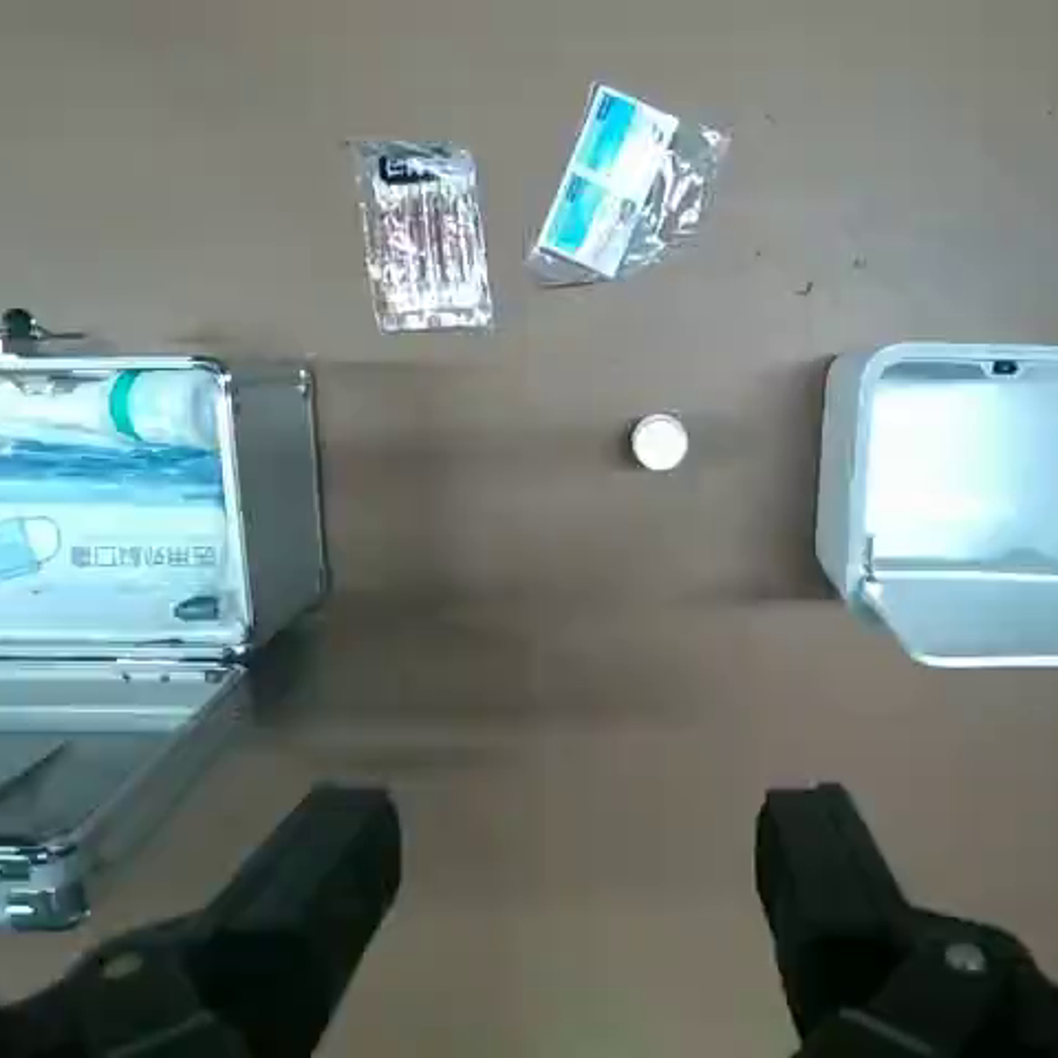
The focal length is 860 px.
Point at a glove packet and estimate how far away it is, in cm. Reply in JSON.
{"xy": [624, 181], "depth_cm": 51.8}
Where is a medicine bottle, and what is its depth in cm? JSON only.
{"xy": [662, 444], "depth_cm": 49.4}
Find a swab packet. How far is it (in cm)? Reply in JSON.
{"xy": [424, 232], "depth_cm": 52.6}
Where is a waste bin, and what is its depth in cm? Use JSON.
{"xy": [840, 474], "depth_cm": 48.2}
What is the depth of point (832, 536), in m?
0.508
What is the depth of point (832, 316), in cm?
53.3
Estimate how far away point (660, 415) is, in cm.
50.2
